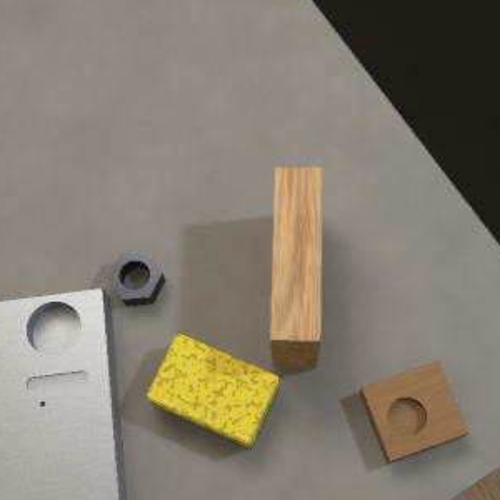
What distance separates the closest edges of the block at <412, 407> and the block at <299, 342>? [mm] 38
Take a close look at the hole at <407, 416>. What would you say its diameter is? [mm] 29
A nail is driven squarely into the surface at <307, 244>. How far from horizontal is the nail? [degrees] 90
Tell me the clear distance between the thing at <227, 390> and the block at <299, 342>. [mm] 11
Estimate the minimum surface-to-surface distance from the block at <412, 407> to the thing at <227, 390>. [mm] 62
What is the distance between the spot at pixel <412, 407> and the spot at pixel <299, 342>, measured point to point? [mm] 119
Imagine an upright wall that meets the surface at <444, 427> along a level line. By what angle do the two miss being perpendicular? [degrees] 0
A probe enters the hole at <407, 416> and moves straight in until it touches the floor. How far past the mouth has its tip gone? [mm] 9
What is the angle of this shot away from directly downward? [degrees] 20
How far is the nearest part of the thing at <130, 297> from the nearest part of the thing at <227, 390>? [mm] 41
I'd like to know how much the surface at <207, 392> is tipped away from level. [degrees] 0
